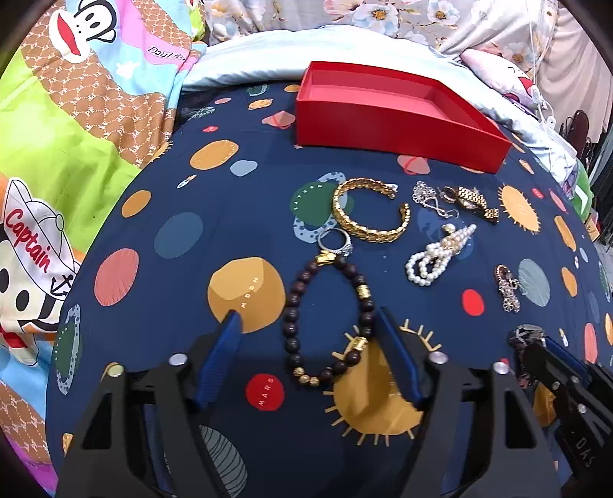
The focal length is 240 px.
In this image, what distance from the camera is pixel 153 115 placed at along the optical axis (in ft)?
0.893

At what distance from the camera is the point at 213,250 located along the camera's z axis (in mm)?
147

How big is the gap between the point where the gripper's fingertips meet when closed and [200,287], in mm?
65

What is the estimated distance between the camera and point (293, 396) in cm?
9.9

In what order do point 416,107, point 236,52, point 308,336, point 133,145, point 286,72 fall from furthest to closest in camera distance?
point 236,52 → point 286,72 → point 416,107 → point 133,145 → point 308,336

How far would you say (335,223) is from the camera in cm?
16.2

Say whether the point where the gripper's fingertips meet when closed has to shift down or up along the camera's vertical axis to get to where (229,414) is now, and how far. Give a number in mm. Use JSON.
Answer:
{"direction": "down", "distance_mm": 47}

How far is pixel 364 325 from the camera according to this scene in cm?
11.9

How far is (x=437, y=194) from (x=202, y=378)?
213 millimetres

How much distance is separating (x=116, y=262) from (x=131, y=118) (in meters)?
0.282

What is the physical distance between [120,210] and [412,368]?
253 mm

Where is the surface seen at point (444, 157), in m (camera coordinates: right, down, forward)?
(0.148, -0.098, 0.207)

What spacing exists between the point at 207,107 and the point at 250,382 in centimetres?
38.9

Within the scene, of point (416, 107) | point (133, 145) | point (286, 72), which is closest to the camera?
point (133, 145)

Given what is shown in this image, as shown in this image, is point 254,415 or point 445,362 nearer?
point 445,362

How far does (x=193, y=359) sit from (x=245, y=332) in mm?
47

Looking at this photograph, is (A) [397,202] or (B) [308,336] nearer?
(B) [308,336]

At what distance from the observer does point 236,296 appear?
0.425ft

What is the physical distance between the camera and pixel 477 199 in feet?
0.544

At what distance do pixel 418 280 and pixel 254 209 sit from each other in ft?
0.403

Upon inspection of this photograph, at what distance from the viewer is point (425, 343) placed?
0.113 meters

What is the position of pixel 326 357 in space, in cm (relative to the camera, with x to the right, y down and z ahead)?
(1.0, 5.5, 11.1)

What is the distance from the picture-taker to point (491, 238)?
0.514 feet

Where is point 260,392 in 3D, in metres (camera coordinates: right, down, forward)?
(-0.023, 0.071, 0.100)

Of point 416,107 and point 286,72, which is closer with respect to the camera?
point 416,107

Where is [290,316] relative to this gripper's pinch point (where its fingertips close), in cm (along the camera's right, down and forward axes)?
(-0.8, 0.1, -0.9)

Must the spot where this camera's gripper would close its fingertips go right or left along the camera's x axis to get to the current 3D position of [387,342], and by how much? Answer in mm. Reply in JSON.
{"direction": "right", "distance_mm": 36}
